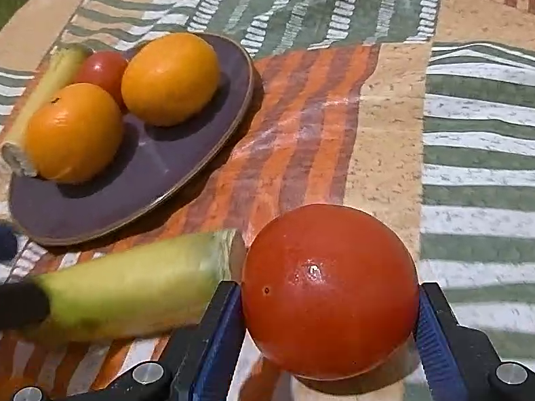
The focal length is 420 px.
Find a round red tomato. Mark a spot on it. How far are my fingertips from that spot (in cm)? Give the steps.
Where the fingertips would meet: at (328, 307), depth ≈ 12.9 cm
Round red tomato: at (331, 292), depth ≈ 9.5 cm
Ahead = object depth − fingertip depth = 9.5 − 12.9 = -3.4 cm
Right of the fingertips ≈ 0.1 cm
Down from the fingertips ≈ -1.3 cm
Distance = √(ahead² + right² + down²) = √((-3.4)² + 0.1² + (-1.3)²) = 3.6 cm
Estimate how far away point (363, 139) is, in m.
0.21
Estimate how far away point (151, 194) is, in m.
0.21
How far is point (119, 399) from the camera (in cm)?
6.4
